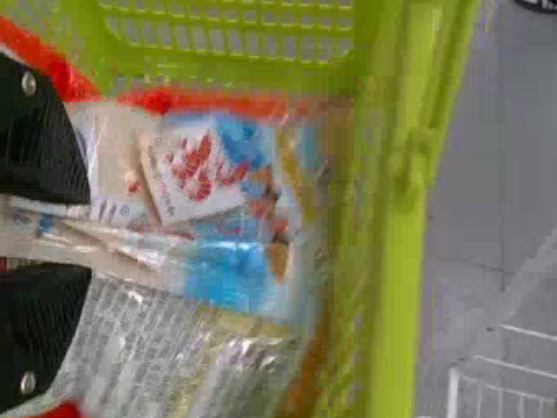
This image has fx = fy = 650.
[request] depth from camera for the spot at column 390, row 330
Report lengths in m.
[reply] 0.171 m.
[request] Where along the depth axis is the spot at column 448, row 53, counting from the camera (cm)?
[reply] 16.5 cm.
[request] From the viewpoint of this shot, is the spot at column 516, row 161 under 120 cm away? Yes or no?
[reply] No.
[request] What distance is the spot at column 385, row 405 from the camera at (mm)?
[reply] 161 mm.
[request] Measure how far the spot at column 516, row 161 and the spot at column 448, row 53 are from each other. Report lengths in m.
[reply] 1.429 m.
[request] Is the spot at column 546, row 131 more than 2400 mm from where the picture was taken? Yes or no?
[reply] No.
